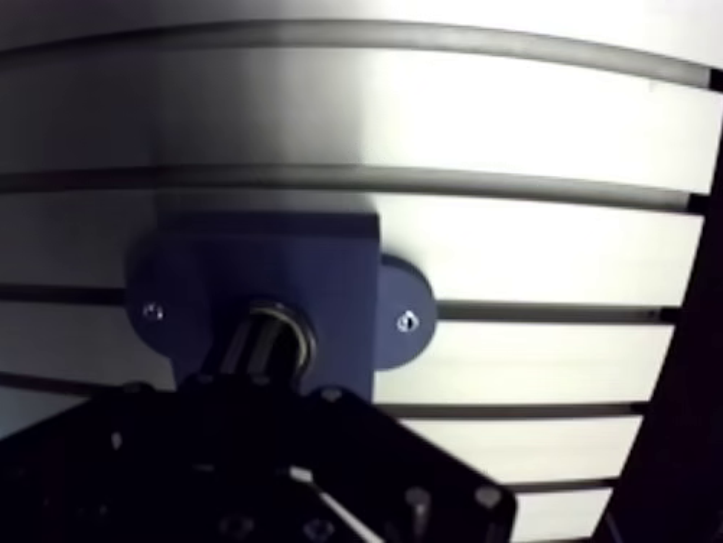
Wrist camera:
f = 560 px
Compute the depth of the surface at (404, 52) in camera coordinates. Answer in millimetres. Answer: That's 170 millimetres.
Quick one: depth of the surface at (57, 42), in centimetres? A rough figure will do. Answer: The camera is 17 centimetres from the surface at (57, 42).
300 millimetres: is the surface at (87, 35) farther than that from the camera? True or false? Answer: false
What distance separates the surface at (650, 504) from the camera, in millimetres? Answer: The depth is 1616 millimetres.
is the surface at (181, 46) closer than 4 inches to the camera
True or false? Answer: false
